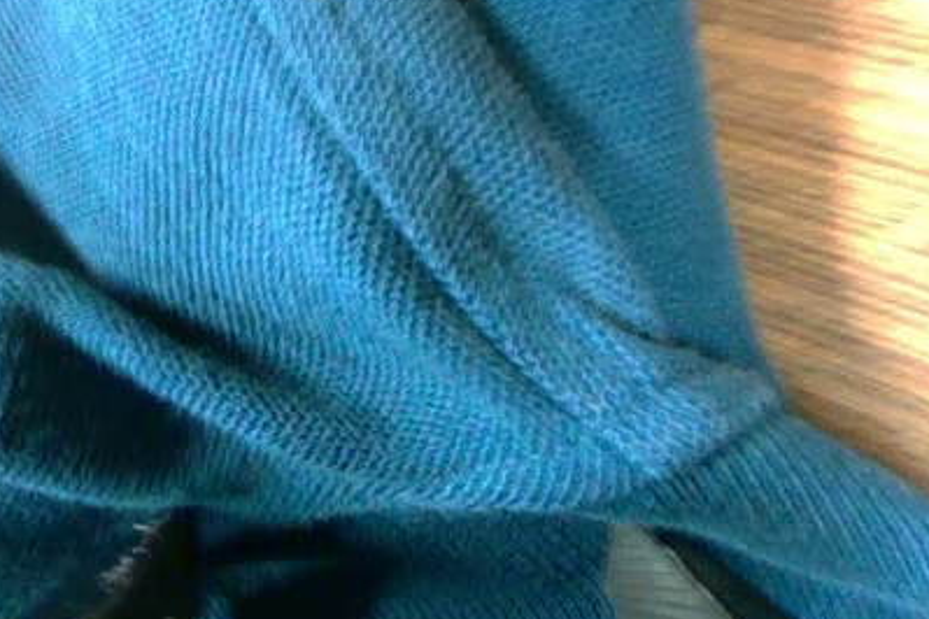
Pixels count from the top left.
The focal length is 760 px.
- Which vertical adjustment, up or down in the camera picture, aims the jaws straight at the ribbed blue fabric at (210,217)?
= up
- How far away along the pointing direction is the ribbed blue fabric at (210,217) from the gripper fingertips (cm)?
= 0.9
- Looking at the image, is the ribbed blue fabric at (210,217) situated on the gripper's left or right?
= left
